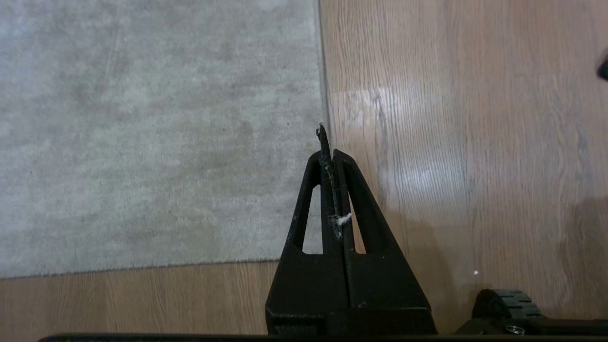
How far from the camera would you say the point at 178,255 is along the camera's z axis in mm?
628

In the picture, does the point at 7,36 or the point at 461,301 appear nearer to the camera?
the point at 461,301

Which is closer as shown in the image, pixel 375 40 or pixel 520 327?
pixel 520 327

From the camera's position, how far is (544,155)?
608mm

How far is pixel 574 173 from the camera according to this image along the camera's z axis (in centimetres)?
60.3

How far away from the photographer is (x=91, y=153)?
64.6 centimetres

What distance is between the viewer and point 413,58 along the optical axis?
0.63 metres

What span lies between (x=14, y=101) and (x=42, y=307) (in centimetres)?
44.7

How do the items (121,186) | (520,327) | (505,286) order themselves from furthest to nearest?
(121,186), (505,286), (520,327)

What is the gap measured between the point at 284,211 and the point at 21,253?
58.2cm

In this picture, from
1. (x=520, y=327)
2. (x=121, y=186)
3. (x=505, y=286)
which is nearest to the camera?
(x=520, y=327)

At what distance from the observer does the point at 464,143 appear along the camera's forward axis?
616 mm

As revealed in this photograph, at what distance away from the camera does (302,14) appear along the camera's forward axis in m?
0.64

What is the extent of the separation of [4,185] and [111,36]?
39.4cm

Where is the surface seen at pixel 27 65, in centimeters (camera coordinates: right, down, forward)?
(-59.8, -24.3, 65.5)

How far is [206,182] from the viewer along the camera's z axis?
630 mm

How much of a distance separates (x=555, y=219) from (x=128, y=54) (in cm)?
94.4

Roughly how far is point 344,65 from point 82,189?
61.4cm

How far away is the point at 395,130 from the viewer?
62.5cm

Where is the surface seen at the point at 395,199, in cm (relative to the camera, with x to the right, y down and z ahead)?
(18.5, 4.5, 61.8)

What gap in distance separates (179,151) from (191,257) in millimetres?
219

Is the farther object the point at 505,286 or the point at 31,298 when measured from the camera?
the point at 31,298

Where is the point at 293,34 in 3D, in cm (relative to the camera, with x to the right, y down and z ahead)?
(-2.2, -29.9, 63.8)
